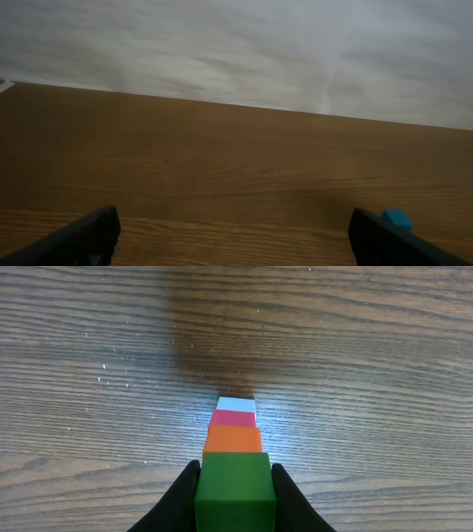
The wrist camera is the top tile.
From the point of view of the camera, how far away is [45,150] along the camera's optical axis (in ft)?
1.252

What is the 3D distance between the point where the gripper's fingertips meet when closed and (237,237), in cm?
21.3

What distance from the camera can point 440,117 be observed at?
26.03 inches

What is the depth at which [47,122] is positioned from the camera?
0.456 meters

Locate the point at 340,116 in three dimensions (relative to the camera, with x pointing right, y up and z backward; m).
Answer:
(0.299, 0.045, -0.650)

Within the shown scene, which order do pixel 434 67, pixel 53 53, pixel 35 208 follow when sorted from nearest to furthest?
pixel 35 208, pixel 53 53, pixel 434 67

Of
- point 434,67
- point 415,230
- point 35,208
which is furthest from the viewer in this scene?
point 434,67

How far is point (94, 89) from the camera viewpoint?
0.604 m

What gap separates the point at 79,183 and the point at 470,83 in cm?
89.4

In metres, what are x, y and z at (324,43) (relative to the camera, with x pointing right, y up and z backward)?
(0.220, 0.212, -0.559)

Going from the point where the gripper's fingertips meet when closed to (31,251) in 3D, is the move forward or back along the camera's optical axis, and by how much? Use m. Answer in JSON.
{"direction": "back", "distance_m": 0.032}

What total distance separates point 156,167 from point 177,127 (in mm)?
135

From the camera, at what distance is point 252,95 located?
620mm

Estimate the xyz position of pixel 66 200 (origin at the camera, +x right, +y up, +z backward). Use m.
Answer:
(-0.212, -0.086, -0.305)

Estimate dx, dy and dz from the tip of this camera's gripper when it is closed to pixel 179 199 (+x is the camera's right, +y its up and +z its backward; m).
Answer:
(-0.071, -0.055, -0.232)

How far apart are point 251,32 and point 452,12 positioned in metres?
0.448

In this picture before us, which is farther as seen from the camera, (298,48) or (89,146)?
(298,48)

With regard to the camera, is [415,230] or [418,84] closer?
[415,230]

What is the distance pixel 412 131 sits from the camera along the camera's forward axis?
2.045 feet

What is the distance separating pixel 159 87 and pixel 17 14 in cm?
32.4

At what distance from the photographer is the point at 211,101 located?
0.628 meters

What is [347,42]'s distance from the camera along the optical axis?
559 mm

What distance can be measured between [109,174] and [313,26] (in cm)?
51.3

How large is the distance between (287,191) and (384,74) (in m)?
0.445

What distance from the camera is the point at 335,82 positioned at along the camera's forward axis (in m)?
0.607

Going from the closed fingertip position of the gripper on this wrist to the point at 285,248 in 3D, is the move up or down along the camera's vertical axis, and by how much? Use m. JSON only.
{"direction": "down", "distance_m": 0.101}

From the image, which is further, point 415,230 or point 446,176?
point 446,176
